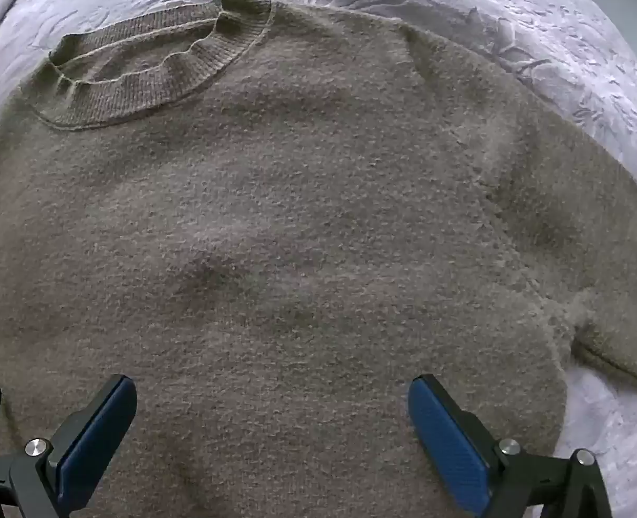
The point at 376,335 is how far from the camera? Answer in millimetres. 122 mm
What distance is the point at 149,372 from the camera at? Answer in millimetres. 110 mm
Can you tell how far the point at 333,126 is from the camera? Answer in millimetres. 138 mm
What is the direct line distance between the point at 93,354 and the point at 271,179? Answer in millimetres. 107 mm
what is distance of the point at 430,69 to the camera
Answer in millimetres. 158 mm
